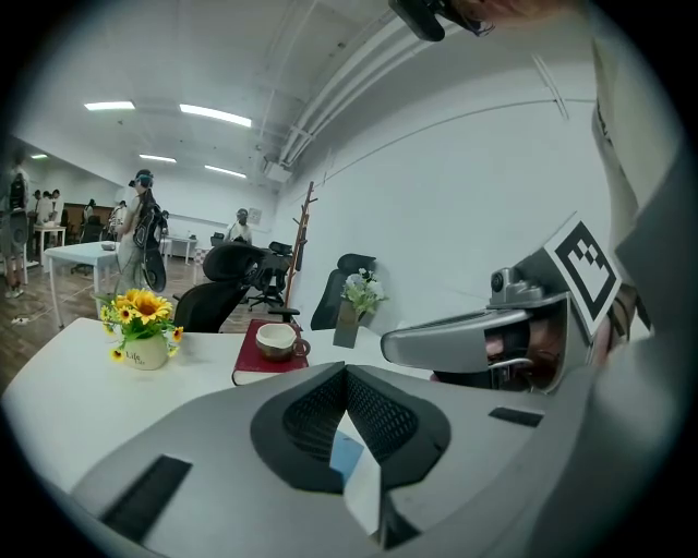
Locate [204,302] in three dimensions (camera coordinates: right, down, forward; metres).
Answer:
(-0.446, 0.078, 0.417)

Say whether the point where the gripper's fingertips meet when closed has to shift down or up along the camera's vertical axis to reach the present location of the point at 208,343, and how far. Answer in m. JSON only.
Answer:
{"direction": "down", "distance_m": 0.143}

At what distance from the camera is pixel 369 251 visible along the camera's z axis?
1.213 meters

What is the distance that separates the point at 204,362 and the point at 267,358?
0.583 ft

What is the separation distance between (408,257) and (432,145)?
0.759 m

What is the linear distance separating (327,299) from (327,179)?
169.9 cm

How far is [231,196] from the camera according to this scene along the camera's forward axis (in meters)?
4.317

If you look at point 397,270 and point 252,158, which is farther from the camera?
point 252,158

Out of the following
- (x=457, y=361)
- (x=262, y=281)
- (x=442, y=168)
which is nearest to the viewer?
(x=457, y=361)

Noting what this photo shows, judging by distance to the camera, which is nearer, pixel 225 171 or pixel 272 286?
pixel 272 286

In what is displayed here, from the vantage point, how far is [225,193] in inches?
163.83

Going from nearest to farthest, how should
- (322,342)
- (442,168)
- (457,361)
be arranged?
(457,361) → (322,342) → (442,168)

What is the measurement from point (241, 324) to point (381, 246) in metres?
2.037

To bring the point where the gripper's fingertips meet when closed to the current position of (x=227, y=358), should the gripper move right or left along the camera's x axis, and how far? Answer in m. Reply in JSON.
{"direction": "left", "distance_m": 0.330}

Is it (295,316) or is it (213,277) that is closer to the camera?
(213,277)

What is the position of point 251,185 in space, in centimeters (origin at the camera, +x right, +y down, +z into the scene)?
(-313.8, -303.1, 454.6)

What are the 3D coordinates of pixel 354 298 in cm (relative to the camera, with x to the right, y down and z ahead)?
(3.0, 7.6, 60.0)

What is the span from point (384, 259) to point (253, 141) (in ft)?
14.603

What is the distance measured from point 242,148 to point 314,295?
4.540 m

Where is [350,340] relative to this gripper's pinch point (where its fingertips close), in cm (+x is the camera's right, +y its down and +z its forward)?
(0.7, 18.4, 48.1)

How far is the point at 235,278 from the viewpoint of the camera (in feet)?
1.708

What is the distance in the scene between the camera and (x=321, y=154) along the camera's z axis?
243.0 centimetres

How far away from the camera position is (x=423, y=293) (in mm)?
817

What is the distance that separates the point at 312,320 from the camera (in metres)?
1.285

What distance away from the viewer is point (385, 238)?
42.84 inches

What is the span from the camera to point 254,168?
3662 millimetres

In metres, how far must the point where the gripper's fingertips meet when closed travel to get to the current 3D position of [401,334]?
0.035
